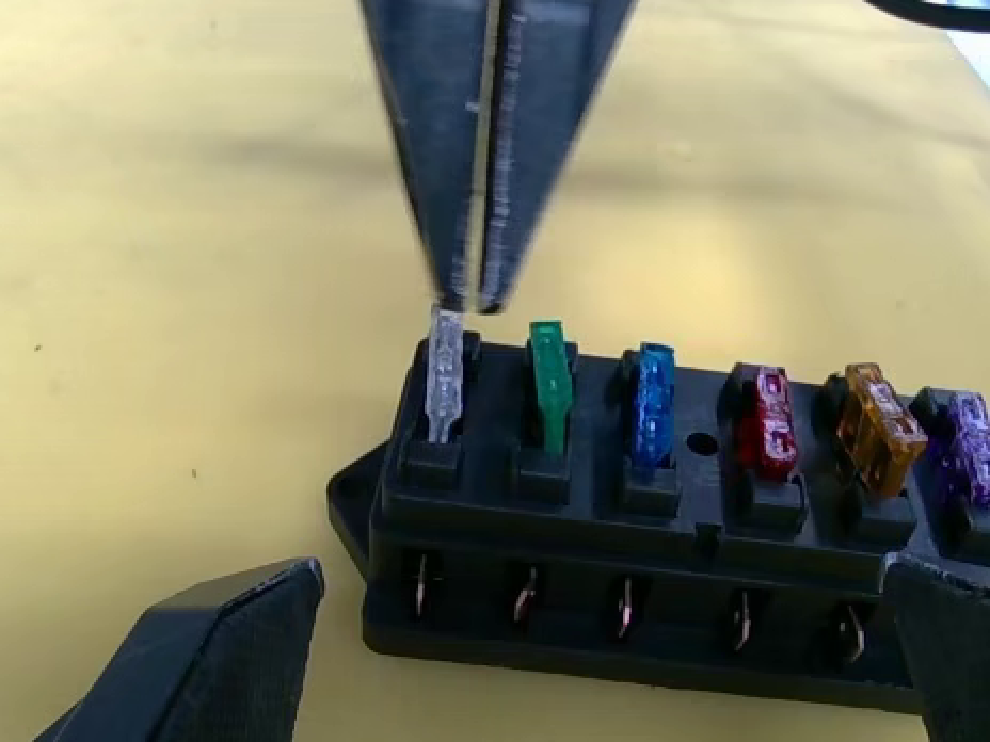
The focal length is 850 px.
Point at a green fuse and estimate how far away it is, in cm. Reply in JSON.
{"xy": [547, 333], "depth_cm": 12.3}
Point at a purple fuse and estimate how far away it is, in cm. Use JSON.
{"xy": [969, 450], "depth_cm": 12.3}
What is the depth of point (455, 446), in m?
0.115
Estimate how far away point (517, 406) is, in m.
0.126
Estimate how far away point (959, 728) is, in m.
0.085
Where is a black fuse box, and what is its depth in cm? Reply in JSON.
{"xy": [504, 555], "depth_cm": 11.9}
